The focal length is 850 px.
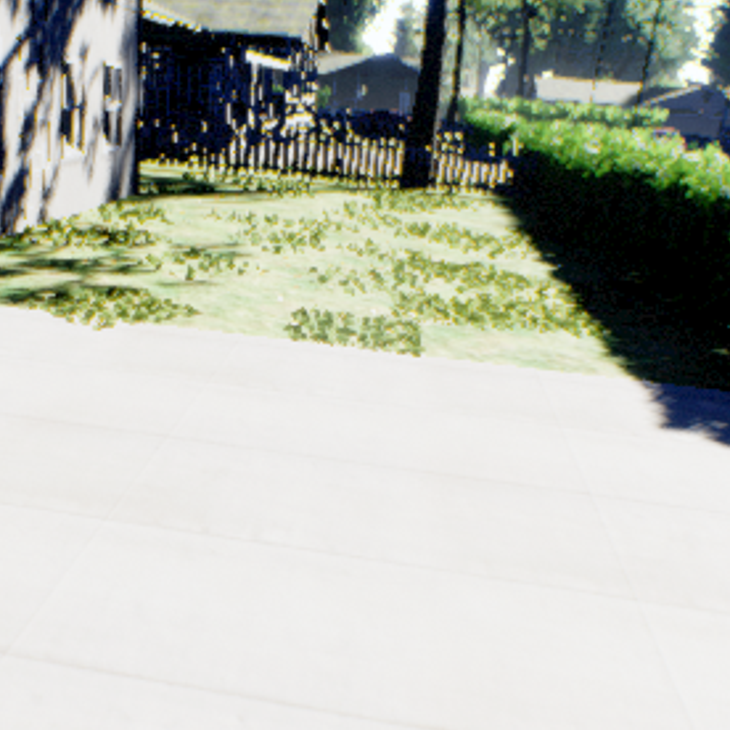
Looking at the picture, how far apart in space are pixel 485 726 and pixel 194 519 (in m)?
2.00

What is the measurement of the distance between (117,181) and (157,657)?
14.9m

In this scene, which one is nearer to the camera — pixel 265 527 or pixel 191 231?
pixel 265 527

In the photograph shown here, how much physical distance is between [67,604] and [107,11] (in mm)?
14279

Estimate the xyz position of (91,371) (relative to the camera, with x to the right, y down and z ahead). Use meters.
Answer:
(-2.30, 0.07, 6.80)

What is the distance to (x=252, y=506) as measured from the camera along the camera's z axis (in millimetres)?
4864

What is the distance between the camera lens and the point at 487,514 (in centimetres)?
518

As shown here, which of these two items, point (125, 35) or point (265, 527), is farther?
point (125, 35)

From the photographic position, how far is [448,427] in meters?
6.54

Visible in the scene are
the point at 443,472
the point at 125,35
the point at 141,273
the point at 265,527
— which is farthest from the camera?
the point at 125,35

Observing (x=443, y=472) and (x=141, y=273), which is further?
(x=141, y=273)

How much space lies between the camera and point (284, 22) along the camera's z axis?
3845 centimetres

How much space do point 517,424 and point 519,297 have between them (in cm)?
468

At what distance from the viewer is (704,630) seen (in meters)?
4.25

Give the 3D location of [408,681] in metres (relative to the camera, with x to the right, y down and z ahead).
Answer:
(0.17, 1.34, 3.53)

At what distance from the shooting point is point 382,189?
22586 millimetres

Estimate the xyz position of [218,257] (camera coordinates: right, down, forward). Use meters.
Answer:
(-2.08, -1.43, 11.60)

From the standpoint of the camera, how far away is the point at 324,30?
149 feet

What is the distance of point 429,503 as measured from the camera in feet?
17.1

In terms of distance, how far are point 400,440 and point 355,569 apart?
75.3 inches

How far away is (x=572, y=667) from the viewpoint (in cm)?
380

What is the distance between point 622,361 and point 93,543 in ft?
20.7

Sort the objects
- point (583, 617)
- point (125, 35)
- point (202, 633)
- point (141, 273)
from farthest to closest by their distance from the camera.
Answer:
point (125, 35), point (141, 273), point (583, 617), point (202, 633)
